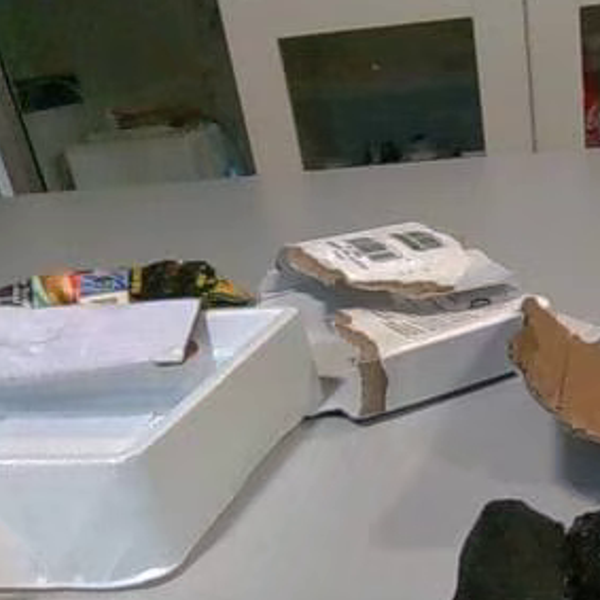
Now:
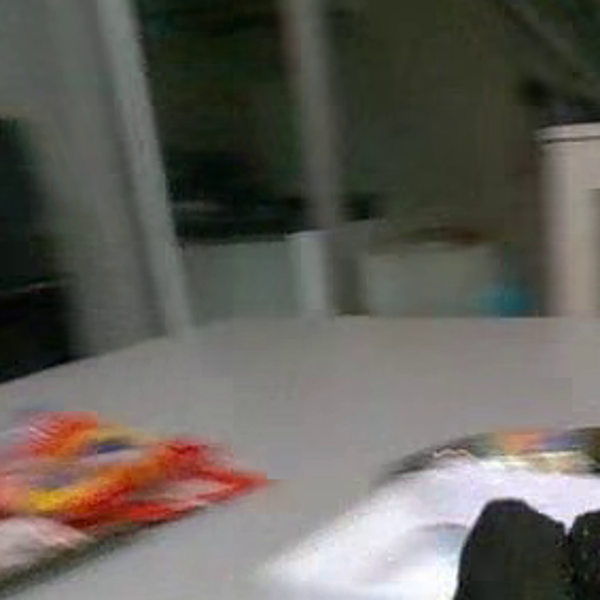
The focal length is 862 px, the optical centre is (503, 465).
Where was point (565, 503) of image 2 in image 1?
[71, 339]
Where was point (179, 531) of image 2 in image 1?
out of view
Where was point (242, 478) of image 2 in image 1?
out of view
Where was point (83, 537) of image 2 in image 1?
out of view
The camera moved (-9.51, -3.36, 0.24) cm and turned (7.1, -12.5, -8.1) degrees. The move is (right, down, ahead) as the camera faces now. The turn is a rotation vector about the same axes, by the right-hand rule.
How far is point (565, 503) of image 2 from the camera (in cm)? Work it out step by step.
Match in image 1: (71, 339)
Lens distortion: small
Without the rotation = (71, 339) rotated by (-7.1, 12.5, 8.1) degrees = (302, 411)
Shift in x = 302 - 565 = -263 px
Pixels from centre = 302 - 503 = -201 px
Depth = (focal length · move right - pixels from centre · move ahead) / shift = (862 · (-9.51) - (-201) · 0.24) / (-263) = (-8197.62 - (-48.24)) / (-263) = -8149.38 / (-263) = 31.0 cm
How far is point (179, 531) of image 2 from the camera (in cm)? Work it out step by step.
Match in image 1: out of view, so can't triangulate
Depth ≈ 38.6 cm
